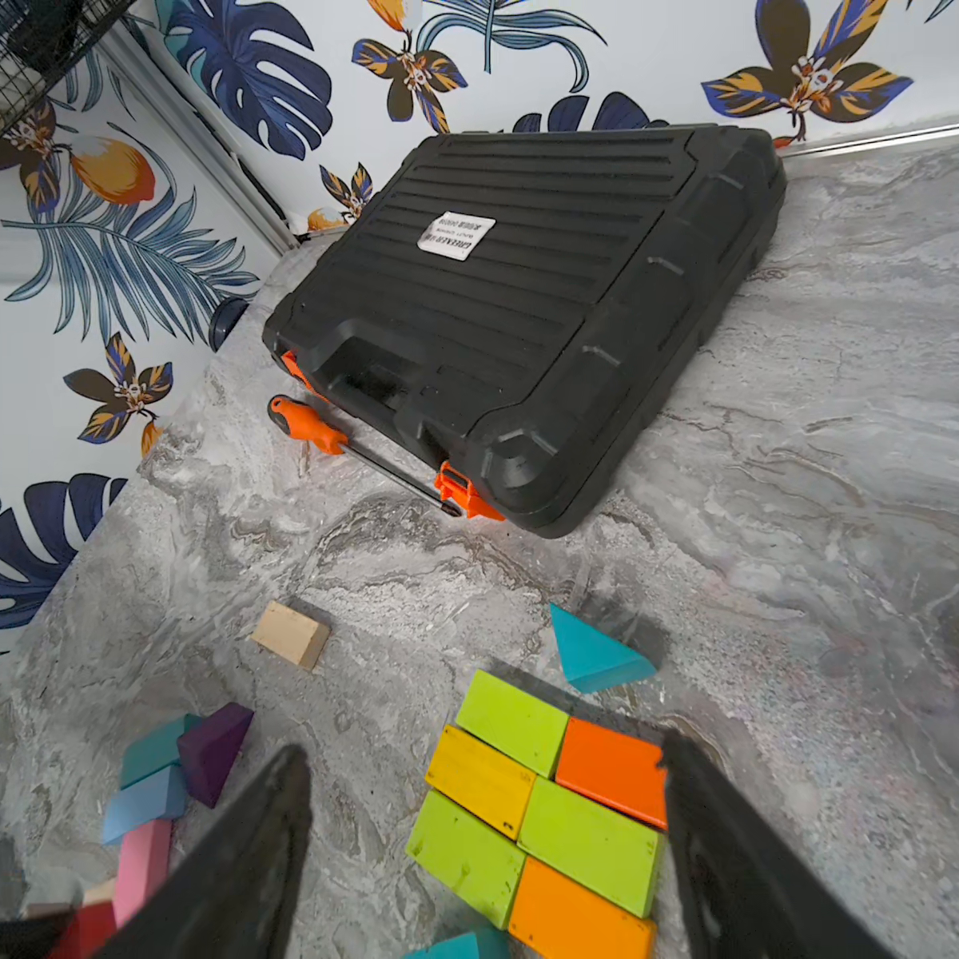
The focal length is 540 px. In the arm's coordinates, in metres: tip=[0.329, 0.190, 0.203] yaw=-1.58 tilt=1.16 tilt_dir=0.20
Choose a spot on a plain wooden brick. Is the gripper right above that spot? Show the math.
Plain wooden brick: pixel (292, 634)
Where the gripper would land: (678, 854)
Error right in the image ≈ -0.239 m
Error up in the image ≈ 0.123 m
Image right, in the arm's axes = (cos(yaw), sin(yaw)) = (cos(-1.58), sin(-1.58)) = (-0.009, -1.000)
Image up, in the arm's axes = (-sin(yaw), cos(yaw)) = (1.000, -0.009)
Move = error right · image right + error up · image up = -0.239 · (-0.009, -1.000) + 0.123 · (1.000, -0.009) = (0.125, 0.238) m
Target = tip + move = (0.329, 0.190) + (0.125, 0.238) = (0.454, 0.428) m
Length of the move = √(0.125² + 0.238²) = 0.269 m
Lined up (within 0.02 m)? 0.269 ≥ 0.02, so no
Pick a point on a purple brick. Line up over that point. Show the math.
Purple brick: pixel (212, 744)
Where the gripper would land: (678, 854)
Error right in the image ≈ -0.288 m
Error up in the image ≈ 0.059 m
Image right, in the arm's axes = (cos(yaw), sin(yaw)) = (cos(-1.58), sin(-1.58)) = (-0.009, -1.000)
Image up, in the arm's axes = (-sin(yaw), cos(yaw)) = (1.000, -0.009)
Move = error right · image right + error up · image up = -0.288 · (-0.009, -1.000) + 0.059 · (1.000, -0.009) = (0.062, 0.287) m
Target = tip + move = (0.329, 0.190) + (0.062, 0.287) = (0.391, 0.477) m
Length of the move = √(0.062² + 0.287²) = 0.294 m
Already lined up (within 0.02 m)? 0.294 ≥ 0.02, so no
